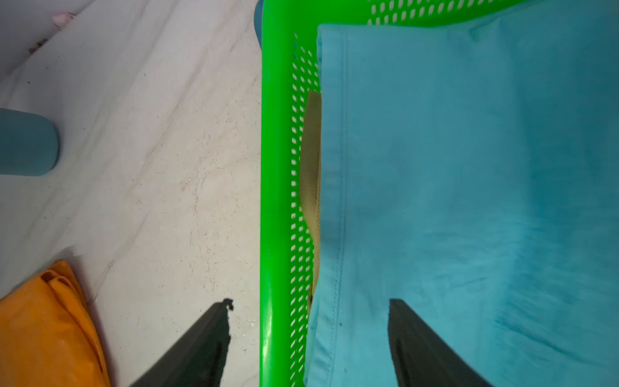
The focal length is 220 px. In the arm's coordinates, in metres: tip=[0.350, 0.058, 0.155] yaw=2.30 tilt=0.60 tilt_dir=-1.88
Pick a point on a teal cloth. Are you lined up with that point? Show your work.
Teal cloth: pixel (469, 195)
Where the gripper would land if lowered vertically: (351, 250)
Offset right in the image ≈ 0.081 m
Offset up in the image ≈ 0.051 m
Image right, in the arm's axes = (cos(yaw), sin(yaw)) = (cos(2.30), sin(2.30)) = (-0.666, 0.746)
Image up, in the arm's axes = (-sin(yaw), cos(yaw)) = (-0.746, -0.666)
Move = offset right × image right + offset up × image up = 0.081 × (-0.666, 0.746) + 0.051 × (-0.746, -0.666) = (-0.092, 0.026) m
Goal = tip + move = (0.350, 0.058) + (-0.092, 0.026) = (0.258, 0.084) m
Distance to move = √((-0.092)² + 0.026²) = 0.096 m
Lined up (within 0.02 m)? 0.096 ≥ 0.02, so no
